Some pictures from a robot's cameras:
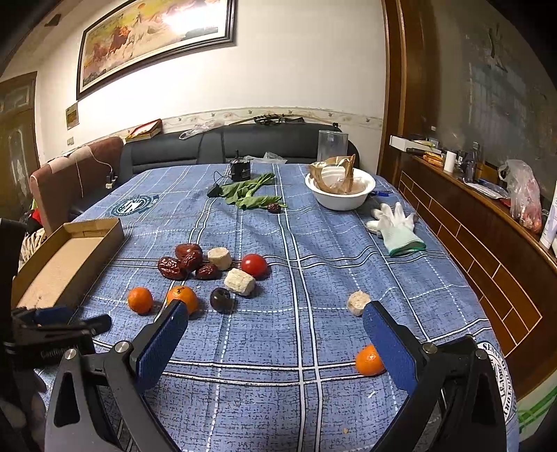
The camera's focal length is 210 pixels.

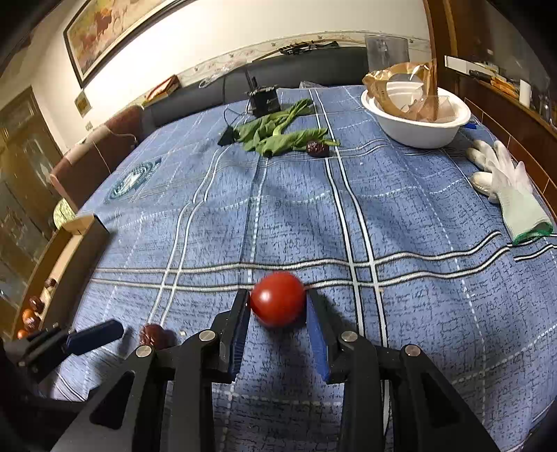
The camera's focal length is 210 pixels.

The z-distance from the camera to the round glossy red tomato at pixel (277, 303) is 0.109 metres.
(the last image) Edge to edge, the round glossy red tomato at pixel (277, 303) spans 0.032 metres.
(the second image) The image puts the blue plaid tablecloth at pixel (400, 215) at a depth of 0.147 metres.
